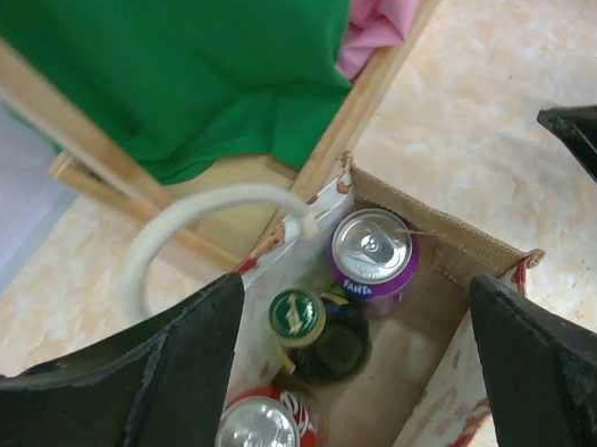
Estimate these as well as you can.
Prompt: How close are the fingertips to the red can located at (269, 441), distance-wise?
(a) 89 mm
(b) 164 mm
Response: b

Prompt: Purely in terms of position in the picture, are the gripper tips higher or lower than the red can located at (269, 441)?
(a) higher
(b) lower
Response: a

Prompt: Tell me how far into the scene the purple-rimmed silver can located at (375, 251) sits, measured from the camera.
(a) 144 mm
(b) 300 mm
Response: b

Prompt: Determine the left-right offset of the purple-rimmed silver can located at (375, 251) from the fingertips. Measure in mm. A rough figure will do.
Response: 12 mm right

